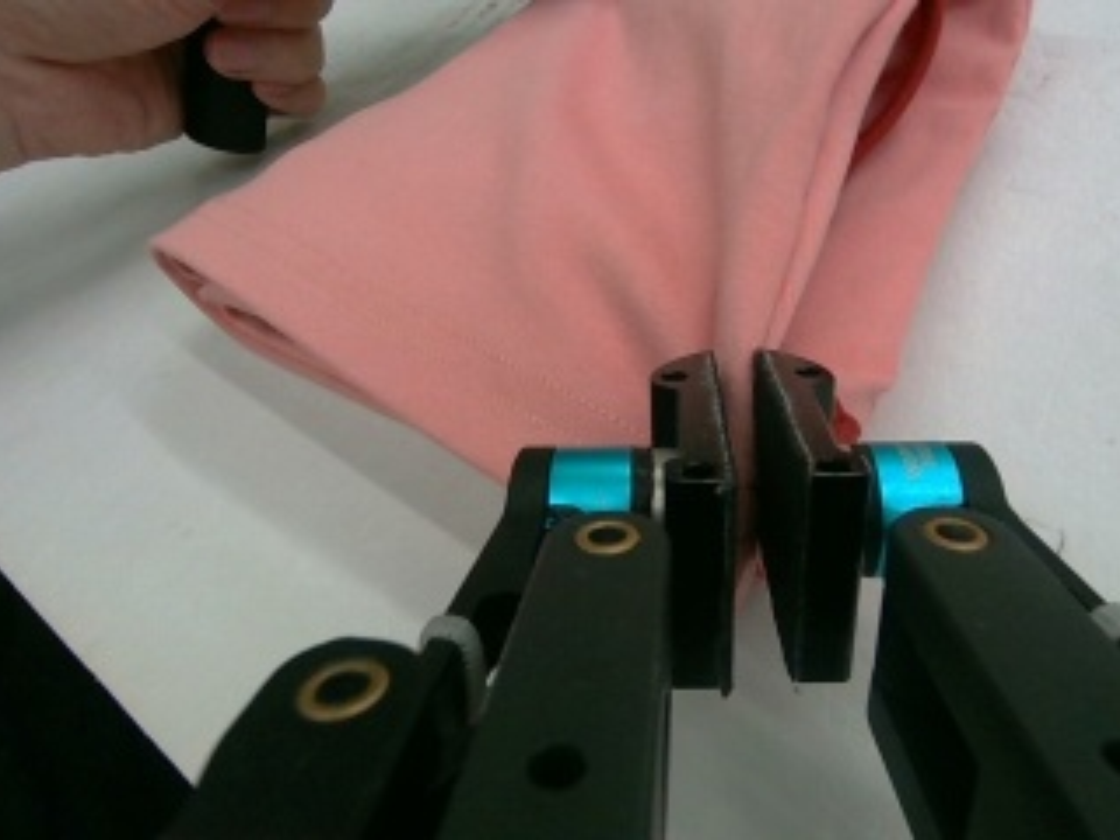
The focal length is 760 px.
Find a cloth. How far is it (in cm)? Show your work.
Pixel: (652, 187)
Edges: (159, 239), (936, 239)
Span in the image = 936 - 159 = 777 px
Actual span ≈ 17.8 cm
Depth = focal length · actual span / span in the image = 760 · 17.8 / 777 = 17.4 cm
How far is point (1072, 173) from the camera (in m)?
0.163
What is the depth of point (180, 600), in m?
0.149
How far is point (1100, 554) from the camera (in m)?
0.112
